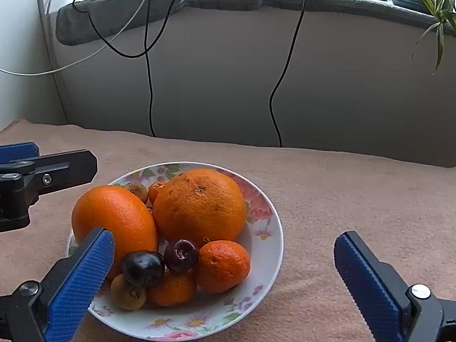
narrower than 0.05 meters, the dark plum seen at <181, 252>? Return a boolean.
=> True
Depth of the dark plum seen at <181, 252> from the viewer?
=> Around 0.167 meters
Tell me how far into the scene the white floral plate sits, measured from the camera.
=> Around 0.164 meters
